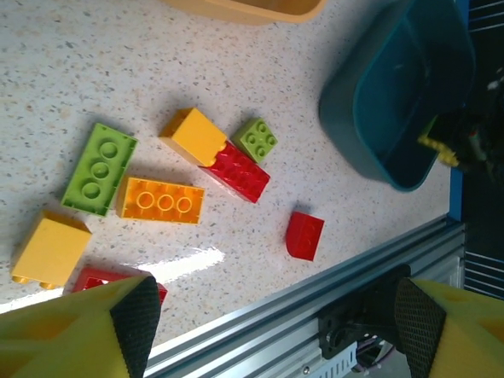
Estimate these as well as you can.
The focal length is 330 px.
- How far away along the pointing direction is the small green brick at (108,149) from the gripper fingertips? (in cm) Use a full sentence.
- The small green brick at (108,149) lies ahead of the gripper tips, along the gripper axis, by 15.8 centimeters.
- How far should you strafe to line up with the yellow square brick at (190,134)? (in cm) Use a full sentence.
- Laterally, the yellow square brick at (190,134) lies away from the gripper tips by 6.9 centimeters left.
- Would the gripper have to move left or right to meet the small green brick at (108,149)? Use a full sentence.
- For alignment with the small green brick at (108,149), the direction of travel is left.
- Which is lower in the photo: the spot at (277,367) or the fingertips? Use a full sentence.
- In the photo, the spot at (277,367) appears lower than the fingertips.
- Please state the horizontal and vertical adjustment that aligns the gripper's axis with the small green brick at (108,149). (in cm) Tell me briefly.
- Move the gripper 12.7 centimeters left and 2.4 centimeters down.
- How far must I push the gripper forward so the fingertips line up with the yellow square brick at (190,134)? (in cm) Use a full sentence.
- Moving straight along its axis, the tool tip reaches the level of the yellow square brick at (190,134) after 17.7 centimeters.
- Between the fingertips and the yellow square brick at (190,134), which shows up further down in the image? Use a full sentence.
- The fingertips are further down in the image.
